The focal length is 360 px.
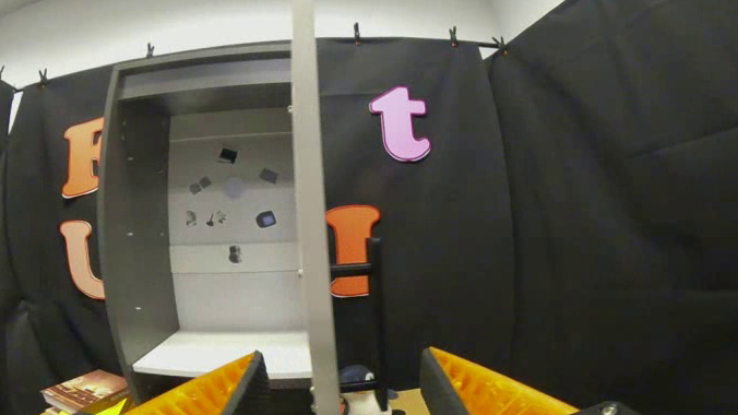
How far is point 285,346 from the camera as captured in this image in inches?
25.92

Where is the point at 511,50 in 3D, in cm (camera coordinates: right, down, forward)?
(50.6, -62.3, 106.9)

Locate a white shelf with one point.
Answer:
(216, 354)

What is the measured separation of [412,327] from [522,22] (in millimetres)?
1505

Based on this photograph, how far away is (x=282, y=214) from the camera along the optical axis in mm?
821

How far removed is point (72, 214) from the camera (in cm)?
88.9

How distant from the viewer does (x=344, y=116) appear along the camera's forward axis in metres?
1.021

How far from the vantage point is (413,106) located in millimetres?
1048

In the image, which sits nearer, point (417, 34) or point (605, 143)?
point (605, 143)

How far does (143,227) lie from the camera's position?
2.039ft

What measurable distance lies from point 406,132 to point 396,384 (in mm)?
862

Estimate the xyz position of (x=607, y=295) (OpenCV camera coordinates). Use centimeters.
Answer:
(62.1, 25.8, 75.1)

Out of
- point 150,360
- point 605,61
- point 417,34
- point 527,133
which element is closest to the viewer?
point 150,360

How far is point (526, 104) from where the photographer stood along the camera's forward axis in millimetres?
1018

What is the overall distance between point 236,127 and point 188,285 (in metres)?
0.462

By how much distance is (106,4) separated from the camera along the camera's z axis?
1071 millimetres

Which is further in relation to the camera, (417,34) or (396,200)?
(417,34)

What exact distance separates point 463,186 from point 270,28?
99.9 centimetres

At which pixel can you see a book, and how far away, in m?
(83, 391), 0.566 m

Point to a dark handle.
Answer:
[368, 269]
